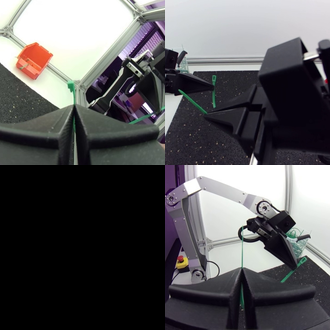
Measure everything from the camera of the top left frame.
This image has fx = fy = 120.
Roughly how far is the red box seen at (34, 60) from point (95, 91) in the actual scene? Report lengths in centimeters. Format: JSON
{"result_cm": 92.1}
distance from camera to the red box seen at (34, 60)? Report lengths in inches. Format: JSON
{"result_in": 28.5}
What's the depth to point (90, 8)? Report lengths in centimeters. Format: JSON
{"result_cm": 72.8}
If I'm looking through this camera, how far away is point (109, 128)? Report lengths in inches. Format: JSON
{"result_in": 1.9}
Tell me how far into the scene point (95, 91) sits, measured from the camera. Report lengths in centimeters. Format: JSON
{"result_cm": 147.2}
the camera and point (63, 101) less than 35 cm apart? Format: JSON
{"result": false}
